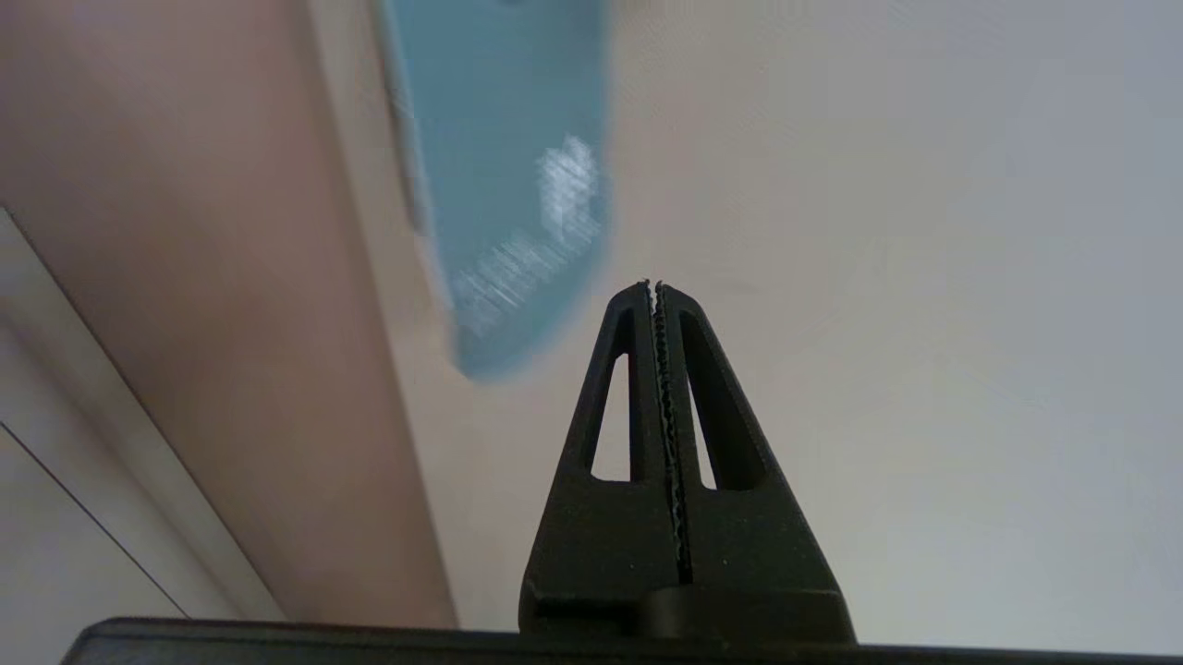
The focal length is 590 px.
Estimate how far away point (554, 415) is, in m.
0.324
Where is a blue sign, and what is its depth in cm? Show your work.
Location: (508, 185)
Opposite edges: (408, 190), (606, 187)
Size in pixels = √((606 - 408)² + (190 - 187)²) = 198 px
Physical size ≈ 8.1 cm
Distance = focal length × physical size / size in pixels = 590 × 8.1 / 198 = 24.1 cm
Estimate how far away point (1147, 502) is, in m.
0.288
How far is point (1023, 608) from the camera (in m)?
0.364
